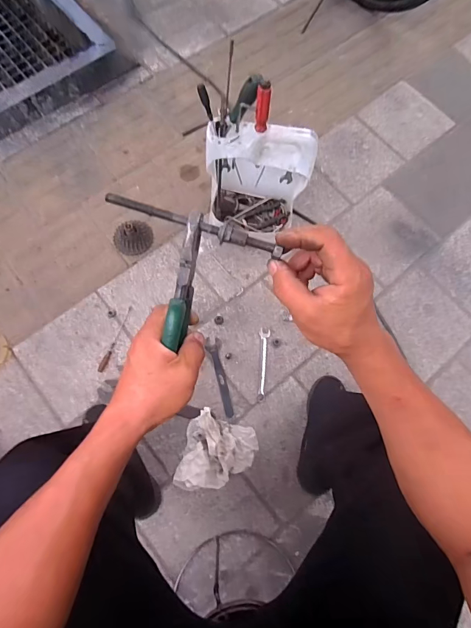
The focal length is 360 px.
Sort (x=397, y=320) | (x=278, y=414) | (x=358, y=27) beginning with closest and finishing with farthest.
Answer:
(x=278, y=414) → (x=397, y=320) → (x=358, y=27)

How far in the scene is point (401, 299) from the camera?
1018 mm

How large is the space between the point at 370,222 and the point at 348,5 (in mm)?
825

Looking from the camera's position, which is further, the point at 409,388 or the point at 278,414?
the point at 278,414

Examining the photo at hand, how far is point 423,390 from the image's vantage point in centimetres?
36.8

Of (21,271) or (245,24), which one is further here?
(245,24)

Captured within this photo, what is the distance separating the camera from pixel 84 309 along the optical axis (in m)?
0.94

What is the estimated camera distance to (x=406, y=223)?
1088 millimetres

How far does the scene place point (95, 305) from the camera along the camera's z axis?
945mm

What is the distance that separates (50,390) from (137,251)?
1.377 feet

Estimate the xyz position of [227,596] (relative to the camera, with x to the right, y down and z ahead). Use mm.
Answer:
(-17, 613, 778)

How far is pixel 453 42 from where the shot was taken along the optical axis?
50.08 inches

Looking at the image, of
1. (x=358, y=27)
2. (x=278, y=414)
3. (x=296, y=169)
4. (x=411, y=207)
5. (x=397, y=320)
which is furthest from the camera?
(x=358, y=27)

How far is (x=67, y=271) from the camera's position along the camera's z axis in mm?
978

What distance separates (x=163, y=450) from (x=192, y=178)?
76.1cm

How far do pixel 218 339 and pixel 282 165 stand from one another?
0.44m

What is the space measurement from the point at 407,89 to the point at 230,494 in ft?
4.52

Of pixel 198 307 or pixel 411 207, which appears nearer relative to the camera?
pixel 198 307

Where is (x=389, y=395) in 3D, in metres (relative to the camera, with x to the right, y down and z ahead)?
(0.151, 0.080, 0.354)

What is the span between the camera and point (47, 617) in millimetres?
301

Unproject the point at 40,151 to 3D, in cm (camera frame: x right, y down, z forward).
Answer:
(-57.2, -47.5, 106.0)

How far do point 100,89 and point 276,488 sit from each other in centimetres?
126.5

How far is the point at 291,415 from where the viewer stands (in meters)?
0.91
